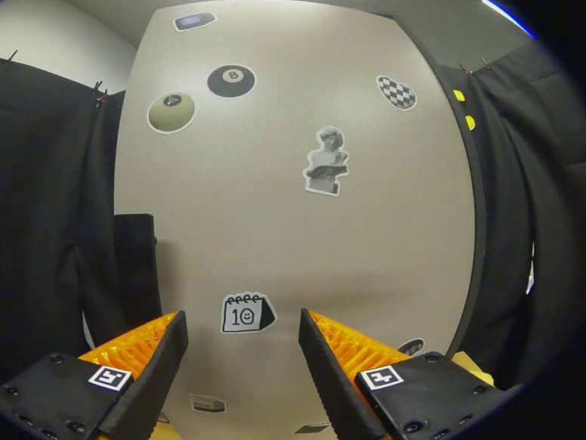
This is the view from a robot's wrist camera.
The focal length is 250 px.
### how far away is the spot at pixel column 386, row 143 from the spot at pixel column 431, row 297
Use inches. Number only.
6.8

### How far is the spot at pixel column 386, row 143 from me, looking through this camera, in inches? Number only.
8.3

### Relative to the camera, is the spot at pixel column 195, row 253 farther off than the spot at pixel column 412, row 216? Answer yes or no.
No.

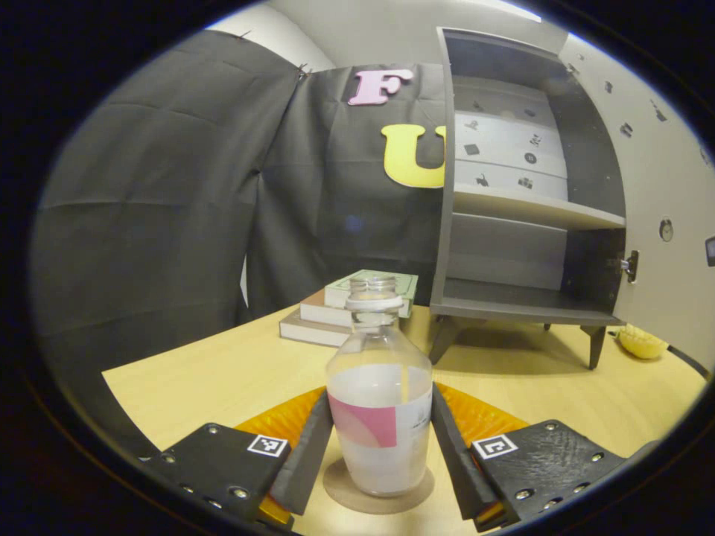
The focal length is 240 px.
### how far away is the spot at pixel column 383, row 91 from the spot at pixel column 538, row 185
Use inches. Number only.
32.7

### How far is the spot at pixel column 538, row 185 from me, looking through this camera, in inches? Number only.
19.7

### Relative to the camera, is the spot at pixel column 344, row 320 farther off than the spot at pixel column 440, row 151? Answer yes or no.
No.

